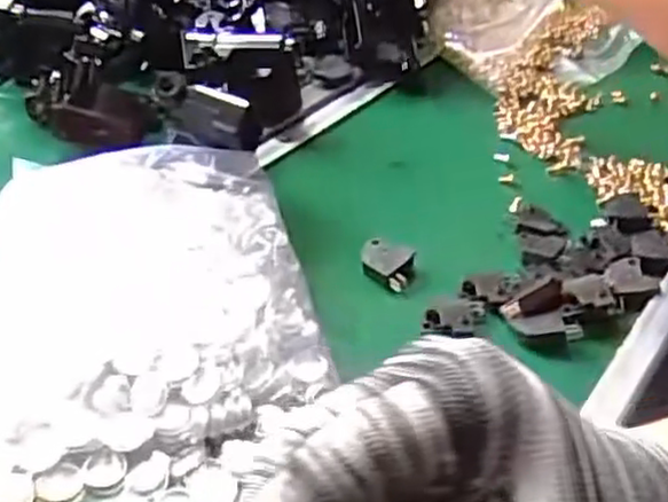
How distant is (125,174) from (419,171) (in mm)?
190

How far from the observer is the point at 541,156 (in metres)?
0.553

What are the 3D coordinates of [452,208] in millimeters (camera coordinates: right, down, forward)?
(75, -27, 506)

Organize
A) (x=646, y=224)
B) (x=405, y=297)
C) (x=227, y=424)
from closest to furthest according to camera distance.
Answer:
1. (x=227, y=424)
2. (x=405, y=297)
3. (x=646, y=224)

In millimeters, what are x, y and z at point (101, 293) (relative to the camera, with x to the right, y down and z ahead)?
(-115, 21, 404)

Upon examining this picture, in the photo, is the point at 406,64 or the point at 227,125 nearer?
the point at 227,125

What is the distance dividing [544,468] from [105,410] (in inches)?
8.86

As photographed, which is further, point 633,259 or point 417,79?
point 417,79

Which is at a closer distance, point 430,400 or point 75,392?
point 430,400

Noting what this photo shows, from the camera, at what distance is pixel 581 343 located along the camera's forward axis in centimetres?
41.6

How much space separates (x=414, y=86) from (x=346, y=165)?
0.404 feet

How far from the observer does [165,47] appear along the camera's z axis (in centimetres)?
59.4

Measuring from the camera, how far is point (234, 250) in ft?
1.376

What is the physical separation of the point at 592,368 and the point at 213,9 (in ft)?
1.179

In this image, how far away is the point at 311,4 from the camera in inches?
24.88

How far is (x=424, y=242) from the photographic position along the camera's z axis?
0.475m

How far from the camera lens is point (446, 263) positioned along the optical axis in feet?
1.516

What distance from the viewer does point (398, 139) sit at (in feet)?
1.805

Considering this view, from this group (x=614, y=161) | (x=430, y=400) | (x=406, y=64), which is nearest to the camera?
(x=430, y=400)

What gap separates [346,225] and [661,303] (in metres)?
0.185

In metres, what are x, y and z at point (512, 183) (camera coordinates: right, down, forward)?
(0.119, -0.045, 0.527)

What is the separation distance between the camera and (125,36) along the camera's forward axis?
0.587 metres

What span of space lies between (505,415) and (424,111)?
415mm
